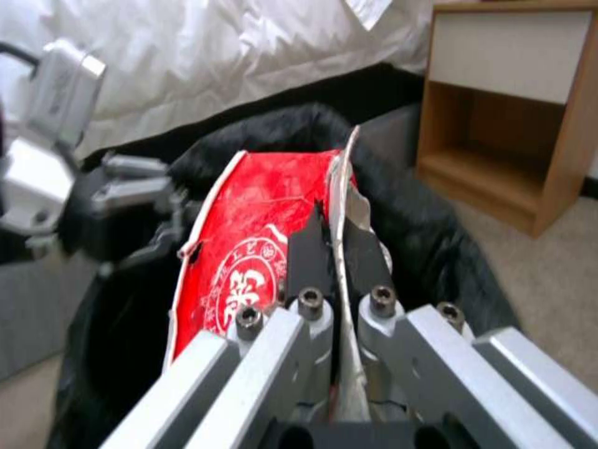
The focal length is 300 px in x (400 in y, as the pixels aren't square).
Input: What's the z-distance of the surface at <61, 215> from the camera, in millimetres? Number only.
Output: 188
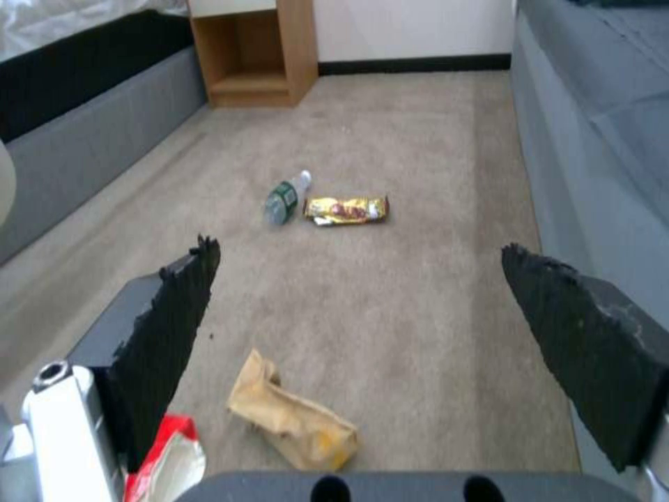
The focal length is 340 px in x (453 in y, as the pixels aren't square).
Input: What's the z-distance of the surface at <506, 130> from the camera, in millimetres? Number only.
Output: 1038
